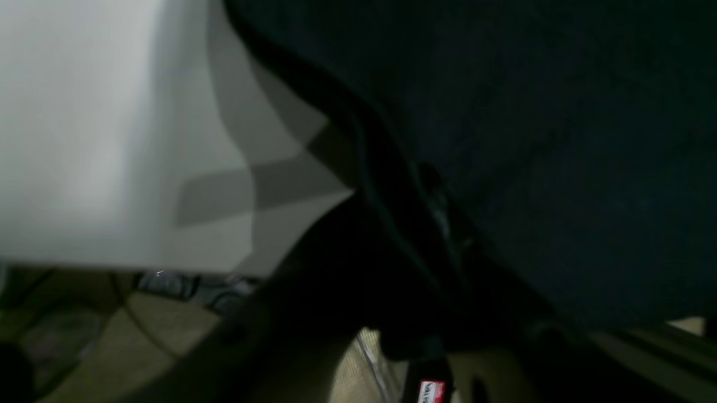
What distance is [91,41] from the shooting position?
0.111 m

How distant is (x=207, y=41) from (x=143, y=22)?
0.017 m

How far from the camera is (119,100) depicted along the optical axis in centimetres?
11.4

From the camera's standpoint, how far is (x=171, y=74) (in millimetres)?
117

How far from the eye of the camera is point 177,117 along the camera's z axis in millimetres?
119

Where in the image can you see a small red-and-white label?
[430,397]

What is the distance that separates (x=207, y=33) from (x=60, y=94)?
0.136 ft

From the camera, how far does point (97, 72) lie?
0.368 feet

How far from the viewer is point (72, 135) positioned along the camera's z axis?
0.113 metres

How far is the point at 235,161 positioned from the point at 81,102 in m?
0.042

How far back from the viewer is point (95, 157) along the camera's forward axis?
115mm

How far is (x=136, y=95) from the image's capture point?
115 millimetres

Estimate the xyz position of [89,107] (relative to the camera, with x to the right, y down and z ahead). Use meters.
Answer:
(-0.073, -0.026, 0.113)

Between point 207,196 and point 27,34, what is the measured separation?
6.0cm

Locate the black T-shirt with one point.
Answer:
(576, 110)

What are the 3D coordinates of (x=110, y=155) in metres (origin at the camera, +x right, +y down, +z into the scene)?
(-0.069, -0.013, 0.116)
